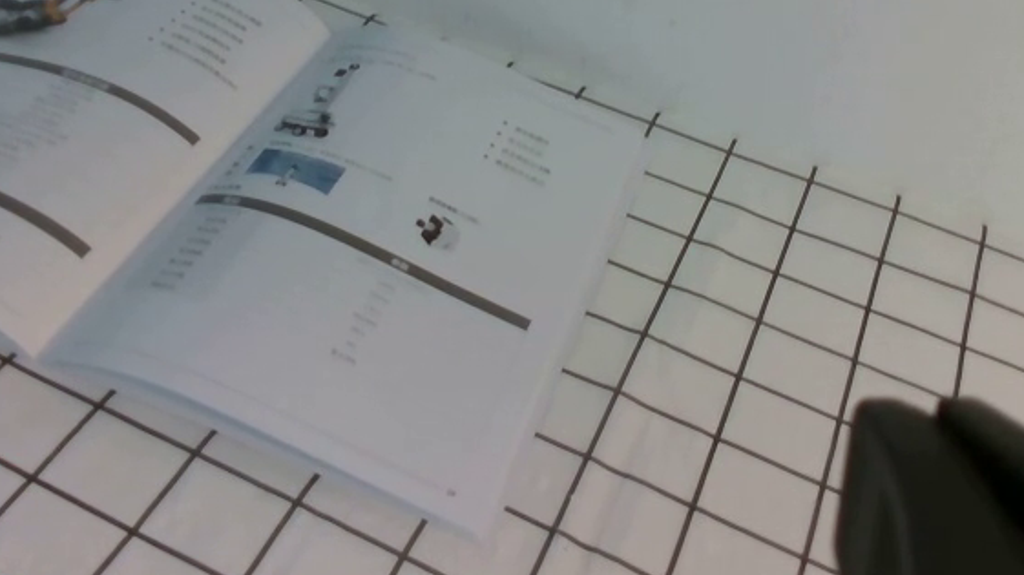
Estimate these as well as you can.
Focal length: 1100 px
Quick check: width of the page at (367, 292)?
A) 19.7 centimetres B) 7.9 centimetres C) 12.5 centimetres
A

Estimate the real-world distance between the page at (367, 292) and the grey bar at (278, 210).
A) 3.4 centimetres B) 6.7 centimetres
B

